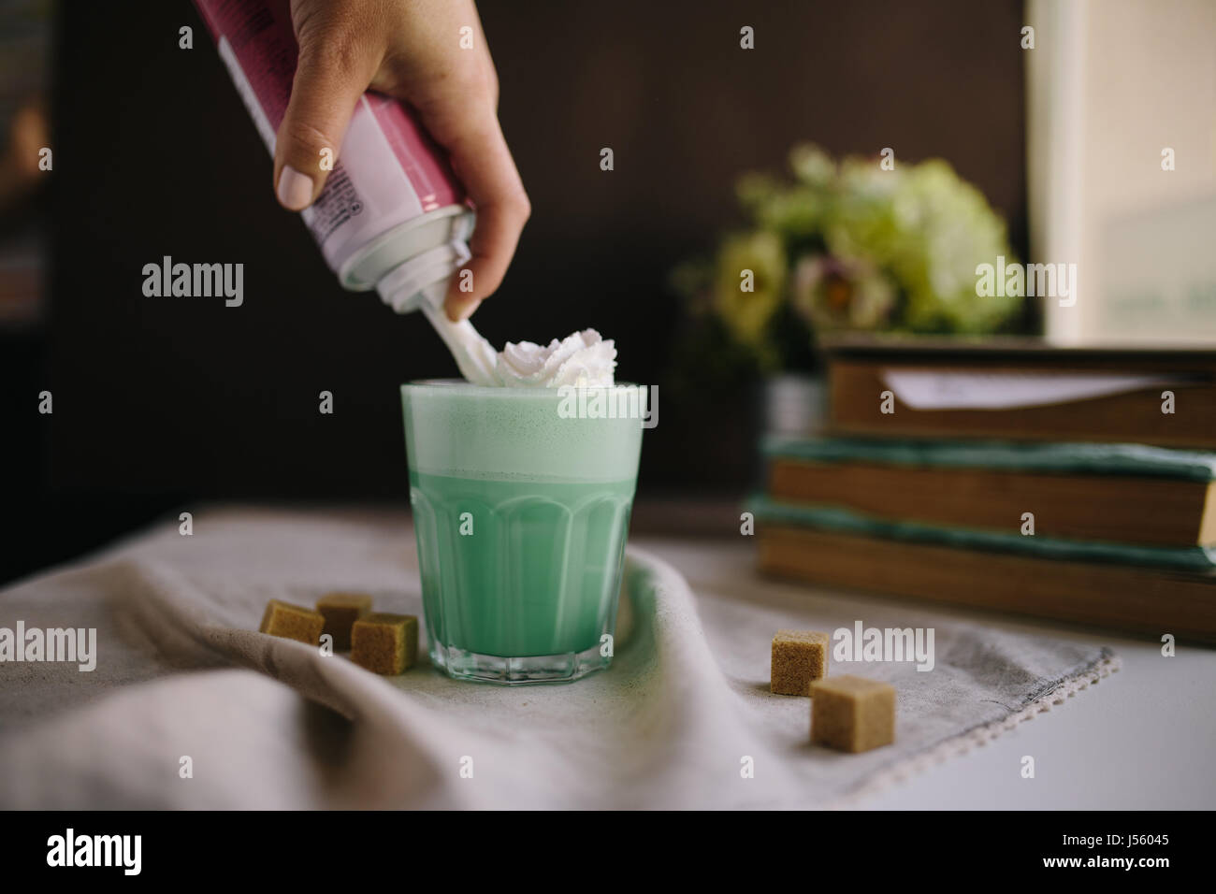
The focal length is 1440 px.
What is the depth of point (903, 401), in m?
0.631
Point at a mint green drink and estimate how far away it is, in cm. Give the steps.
Position in the image: (521, 526)
Edges: (515, 389), (526, 682)
Size in the image = √((526 - 515)² + (682 - 389)²) = 293 px
Physical size ≈ 10.0 cm
Depth = focal length × physical size / size in the image = 1440 × 10.0 / 293 = 49.1 cm
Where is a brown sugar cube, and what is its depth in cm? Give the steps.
Position in the image: (852, 713)
Edges: (811, 708), (894, 718)
Size in the image = √((894 - 811)² + (718 - 708)²) = 84 px
Physical size ≈ 2.5 cm
Depth = focal length × physical size / size in the image = 1440 × 2.5 / 84 = 42.9 cm
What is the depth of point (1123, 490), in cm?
56.5
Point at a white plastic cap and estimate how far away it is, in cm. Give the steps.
Position in the image: (422, 278)
Edges: (384, 302), (467, 248)
Size in the image = √((467 - 384)² + (302 - 248)²) = 99 px
Physical size ≈ 3.5 cm
Depth = focal length × physical size / size in the image = 1440 × 3.5 / 99 = 50.9 cm
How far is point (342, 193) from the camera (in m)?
0.498
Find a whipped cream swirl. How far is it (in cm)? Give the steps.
Position in the image: (529, 359)
Edges: (449, 347), (615, 368)
Size in the image = √((615 - 449)² + (368 - 347)²) = 167 px
Physical size ≈ 5.7 cm
Depth = focal length × physical size / size in the image = 1440 × 5.7 / 167 = 49.1 cm
